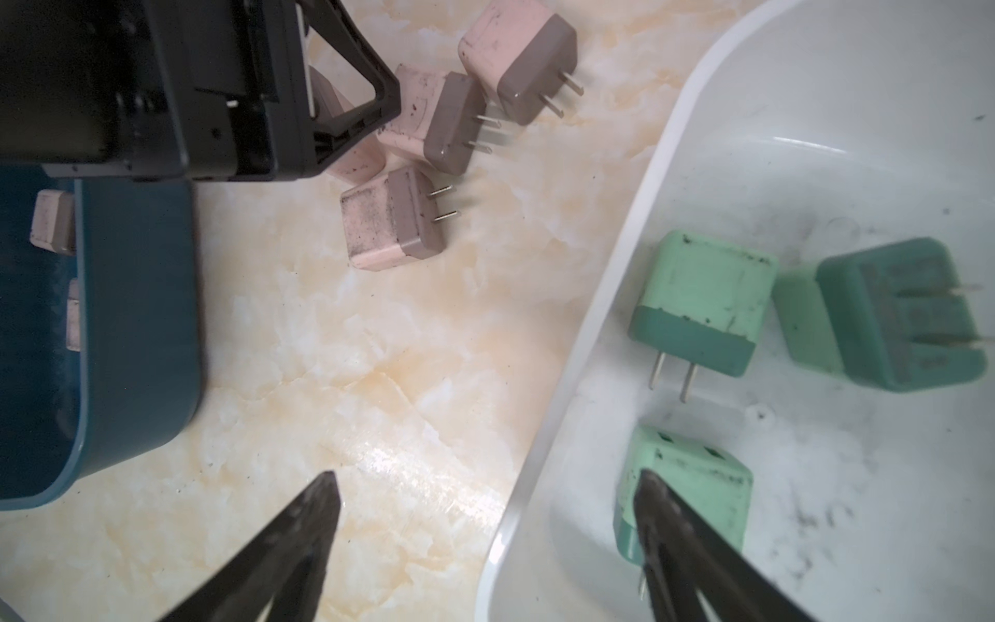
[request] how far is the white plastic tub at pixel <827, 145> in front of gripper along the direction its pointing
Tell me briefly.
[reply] 103 mm in the pointing direction.
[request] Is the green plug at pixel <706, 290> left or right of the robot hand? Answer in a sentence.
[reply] That's right.
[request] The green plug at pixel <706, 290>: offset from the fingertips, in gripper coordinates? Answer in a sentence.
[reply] In the end effector's own frame, reaching the green plug at pixel <706, 290> takes a move of 83 mm to the right, 32 mm up and 61 mm forward.
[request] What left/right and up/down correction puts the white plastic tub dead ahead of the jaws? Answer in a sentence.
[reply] Jog 146 mm to the right and 78 mm up.
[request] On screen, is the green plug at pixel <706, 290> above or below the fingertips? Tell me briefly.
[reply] In the photo, the green plug at pixel <706, 290> is above the fingertips.
